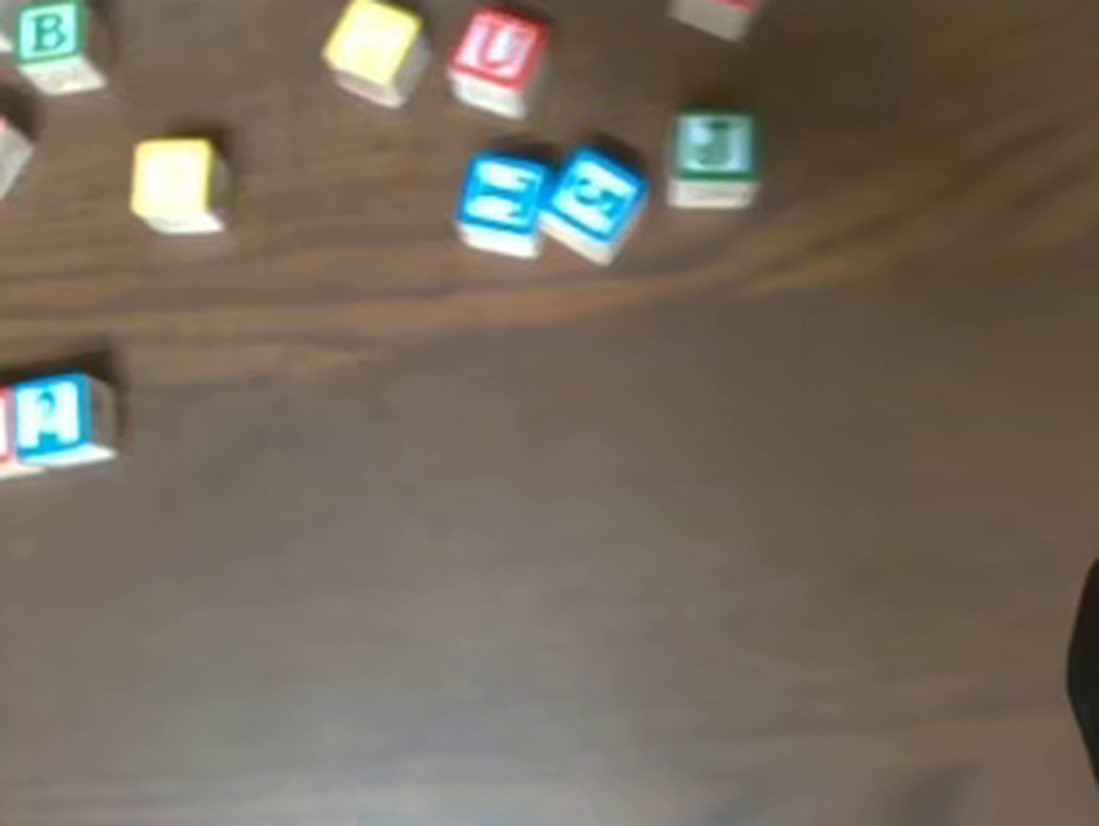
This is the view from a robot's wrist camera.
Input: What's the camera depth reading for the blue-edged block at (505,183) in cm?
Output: 44.6 centimeters.
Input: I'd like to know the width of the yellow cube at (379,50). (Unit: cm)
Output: 3.9 centimeters.
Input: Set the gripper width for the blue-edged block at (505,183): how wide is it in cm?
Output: 3.3 centimeters.
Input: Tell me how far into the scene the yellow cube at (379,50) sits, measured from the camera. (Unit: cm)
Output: 46.8 centimeters.
